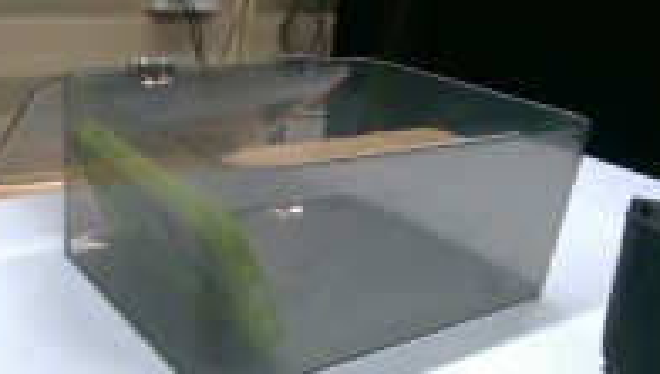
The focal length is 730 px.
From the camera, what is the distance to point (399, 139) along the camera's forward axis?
0.49m

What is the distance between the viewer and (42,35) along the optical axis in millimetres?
1424

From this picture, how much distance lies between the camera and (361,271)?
316 mm

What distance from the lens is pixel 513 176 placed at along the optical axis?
14.23 inches

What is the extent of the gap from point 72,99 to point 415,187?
6.62 inches

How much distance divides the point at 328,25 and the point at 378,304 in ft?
5.38

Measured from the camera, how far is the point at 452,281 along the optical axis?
14.33 inches

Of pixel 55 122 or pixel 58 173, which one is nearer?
pixel 55 122

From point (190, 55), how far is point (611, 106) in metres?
0.88

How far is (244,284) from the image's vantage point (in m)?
0.28

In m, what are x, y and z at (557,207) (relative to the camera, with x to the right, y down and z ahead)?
(0.111, 0.010, 0.398)

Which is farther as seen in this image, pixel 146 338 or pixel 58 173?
pixel 58 173

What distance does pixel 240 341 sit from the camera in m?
0.29

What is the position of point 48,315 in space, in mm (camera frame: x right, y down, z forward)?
(-131, 60, 323)

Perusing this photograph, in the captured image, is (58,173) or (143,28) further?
(143,28)

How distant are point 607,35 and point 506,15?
0.24 m

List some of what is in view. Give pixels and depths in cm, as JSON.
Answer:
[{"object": "box", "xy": [409, 200], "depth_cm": 31.8}]

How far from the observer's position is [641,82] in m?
1.49
